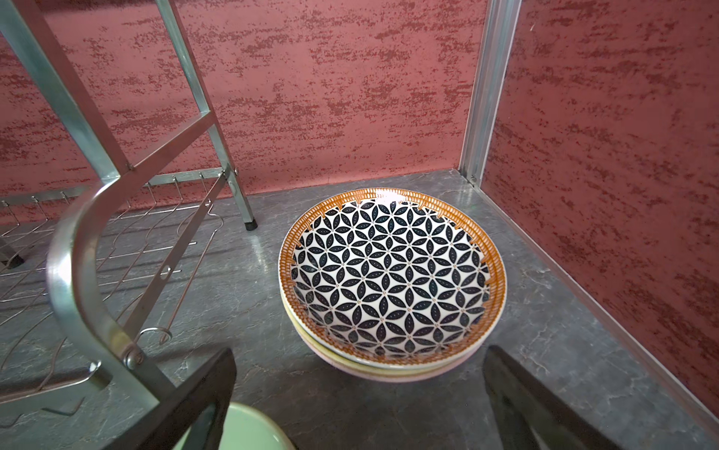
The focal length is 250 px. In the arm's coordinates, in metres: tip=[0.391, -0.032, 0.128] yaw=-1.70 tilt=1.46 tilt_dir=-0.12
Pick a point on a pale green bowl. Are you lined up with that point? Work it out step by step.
Pale green bowl: at (249, 428)
Spot straight below the gripper: below the image
Offset right in the image ≈ -0.053 m
Offset up in the image ≈ -0.002 m
Image right, in the arm's axes = (cos(yaw), sin(yaw)) = (cos(-1.70), sin(-1.70)) = (-0.129, -0.992)
Image up, in the arm's axes = (-sin(yaw), cos(yaw)) = (0.992, -0.129)
Move = offset right * image right + offset up * image up = -0.053 * (-0.129, -0.992) + (-0.002) * (0.992, -0.129) = (0.005, 0.053) m
New position = tip + move = (0.391, -0.032) + (0.005, 0.053) = (0.396, 0.021) m
Distance to move = sqrt(0.005^2 + 0.053^2) = 0.053 m
Lined up (within 0.02 m)? 0.053 >= 0.02, so no
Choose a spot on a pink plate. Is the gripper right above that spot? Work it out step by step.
Pink plate: at (408, 379)
Spot straight below the gripper: below the image
Offset right in the image ≈ 0.029 m
Offset up in the image ≈ 0.033 m
Image right, in the arm's axes = (cos(yaw), sin(yaw)) = (cos(-1.70), sin(-1.70)) = (-0.129, -0.992)
Image up, in the arm's axes = (-sin(yaw), cos(yaw)) = (0.992, -0.129)
Move = offset right * image right + offset up * image up = 0.029 * (-0.129, -0.992) + 0.033 * (0.992, -0.129) = (0.029, -0.033) m
New position = tip + move = (0.391, -0.032) + (0.029, -0.033) = (0.420, -0.065) m
Distance to move = sqrt(0.029^2 + (-0.033)^2) = 0.044 m
Lined up (within 0.02 m)? 0.044 >= 0.02, so no
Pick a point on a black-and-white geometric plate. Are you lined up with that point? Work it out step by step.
Black-and-white geometric plate: at (388, 276)
Spot straight below the gripper: below the image
Offset right in the image ≈ 0.027 m
Offset up in the image ≈ 0.131 m
Image right, in the arm's axes = (cos(yaw), sin(yaw)) = (cos(-1.70), sin(-1.70)) = (-0.129, -0.992)
Image up, in the arm's axes = (-sin(yaw), cos(yaw)) = (0.992, -0.129)
Move = offset right * image right + offset up * image up = 0.027 * (-0.129, -0.992) + 0.131 * (0.992, -0.129) = (0.126, -0.044) m
New position = tip + move = (0.391, -0.032) + (0.126, -0.044) = (0.517, -0.076) m
Distance to move = sqrt(0.126^2 + (-0.044)^2) = 0.133 m
Lined up (within 0.02 m)? 0.133 >= 0.02, so no
